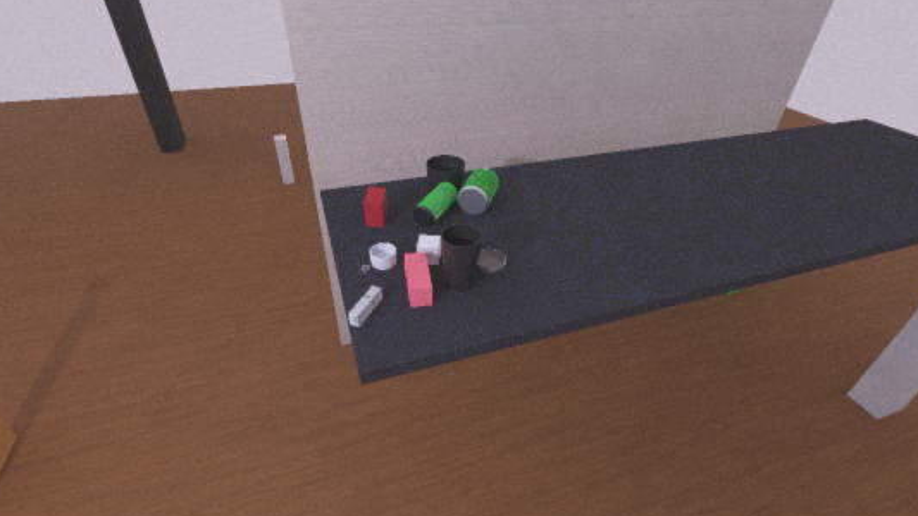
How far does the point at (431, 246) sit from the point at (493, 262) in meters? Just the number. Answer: 0.129
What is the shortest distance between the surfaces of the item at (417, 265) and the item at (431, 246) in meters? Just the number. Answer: 0.016
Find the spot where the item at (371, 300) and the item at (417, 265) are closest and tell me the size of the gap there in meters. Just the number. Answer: 0.048
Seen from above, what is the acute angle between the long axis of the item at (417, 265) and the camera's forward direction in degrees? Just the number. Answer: 12
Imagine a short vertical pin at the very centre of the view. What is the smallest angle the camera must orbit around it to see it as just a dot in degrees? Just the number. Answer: 53
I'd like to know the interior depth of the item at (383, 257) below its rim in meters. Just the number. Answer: 0.022
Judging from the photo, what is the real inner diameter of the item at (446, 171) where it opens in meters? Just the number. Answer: 0.094
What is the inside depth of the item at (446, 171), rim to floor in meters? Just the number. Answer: 0.067
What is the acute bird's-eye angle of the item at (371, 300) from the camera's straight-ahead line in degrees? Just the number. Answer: 20
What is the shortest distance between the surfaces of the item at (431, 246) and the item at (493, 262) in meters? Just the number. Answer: 0.069
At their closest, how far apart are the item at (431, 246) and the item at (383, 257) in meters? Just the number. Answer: 0.041
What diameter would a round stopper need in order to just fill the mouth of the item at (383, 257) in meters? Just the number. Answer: 0.048
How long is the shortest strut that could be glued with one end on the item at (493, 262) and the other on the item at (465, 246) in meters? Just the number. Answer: 0.020
